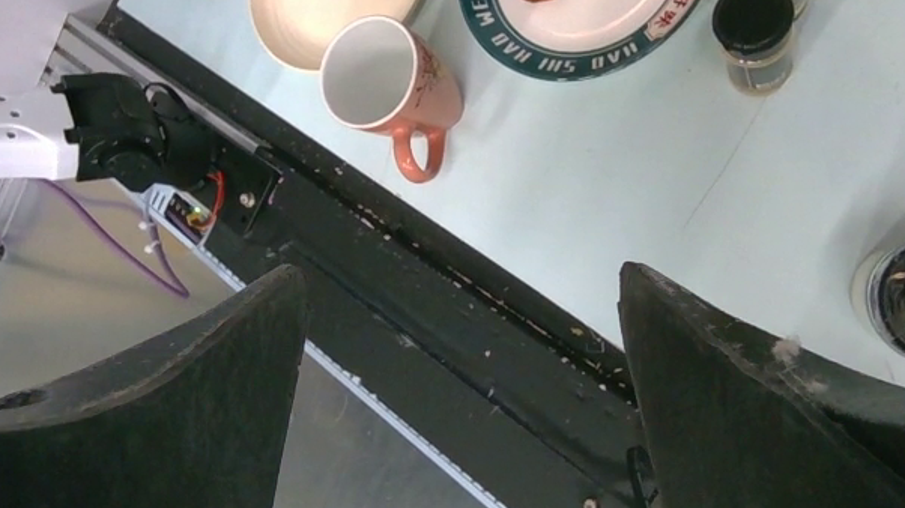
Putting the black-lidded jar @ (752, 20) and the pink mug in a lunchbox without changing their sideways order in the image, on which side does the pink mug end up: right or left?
Left
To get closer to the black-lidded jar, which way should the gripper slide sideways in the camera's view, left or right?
Right
